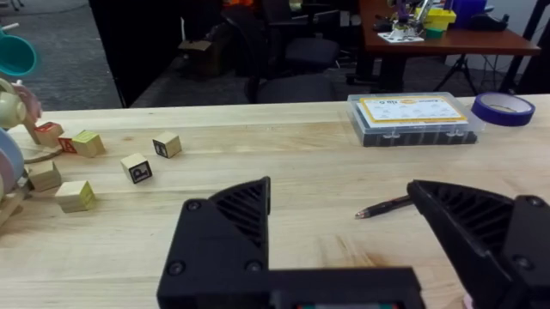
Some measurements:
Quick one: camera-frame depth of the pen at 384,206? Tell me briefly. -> The pen at 384,206 sits about 398 millimeters away.
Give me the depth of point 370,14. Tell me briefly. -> Roughly 1911 millimeters.
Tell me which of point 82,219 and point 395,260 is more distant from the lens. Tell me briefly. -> Farther: point 82,219
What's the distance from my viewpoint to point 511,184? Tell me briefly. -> The depth is 438 millimeters.
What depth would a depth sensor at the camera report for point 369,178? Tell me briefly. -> Point 369,178 sits about 454 millimeters away.
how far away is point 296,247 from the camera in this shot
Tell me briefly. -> The depth is 360 millimeters.
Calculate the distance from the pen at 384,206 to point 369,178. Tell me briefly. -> Around 65 millimeters.
